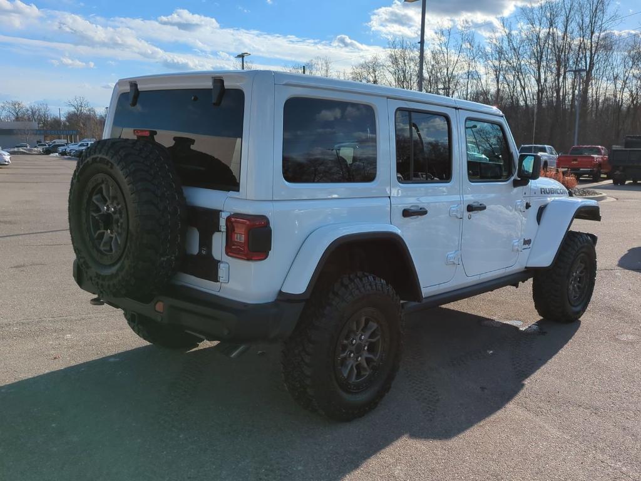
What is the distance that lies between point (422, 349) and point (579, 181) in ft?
89.8

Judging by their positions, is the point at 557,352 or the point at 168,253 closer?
the point at 168,253

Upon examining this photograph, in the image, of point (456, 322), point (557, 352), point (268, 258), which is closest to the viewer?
point (268, 258)

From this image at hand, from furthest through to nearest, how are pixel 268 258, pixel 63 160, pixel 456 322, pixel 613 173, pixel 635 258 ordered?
pixel 63 160 → pixel 613 173 → pixel 635 258 → pixel 456 322 → pixel 268 258

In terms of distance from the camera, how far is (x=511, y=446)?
312 centimetres

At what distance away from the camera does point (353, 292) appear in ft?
10.4

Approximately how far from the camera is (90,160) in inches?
119

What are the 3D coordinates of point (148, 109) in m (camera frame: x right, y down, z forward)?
(-1.15, -0.87, 3.53)

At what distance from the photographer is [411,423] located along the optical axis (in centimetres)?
337

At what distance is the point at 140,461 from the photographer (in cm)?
286

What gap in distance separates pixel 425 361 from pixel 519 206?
160cm

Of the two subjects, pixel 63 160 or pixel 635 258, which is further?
pixel 63 160

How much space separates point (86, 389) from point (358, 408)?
190 cm

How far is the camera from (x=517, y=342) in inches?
191

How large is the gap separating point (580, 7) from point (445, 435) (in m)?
53.0

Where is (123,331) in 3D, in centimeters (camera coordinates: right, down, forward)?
(-179, 83, 481)

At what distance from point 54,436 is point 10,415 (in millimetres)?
442

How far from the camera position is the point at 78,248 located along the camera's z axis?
3.21 metres

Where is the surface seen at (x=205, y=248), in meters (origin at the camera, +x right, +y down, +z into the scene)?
(-0.65, 0.05, 2.98)

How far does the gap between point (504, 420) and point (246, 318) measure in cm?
186

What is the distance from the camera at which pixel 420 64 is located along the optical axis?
17.7 metres

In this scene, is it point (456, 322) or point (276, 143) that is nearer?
point (276, 143)

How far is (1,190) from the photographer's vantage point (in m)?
17.6
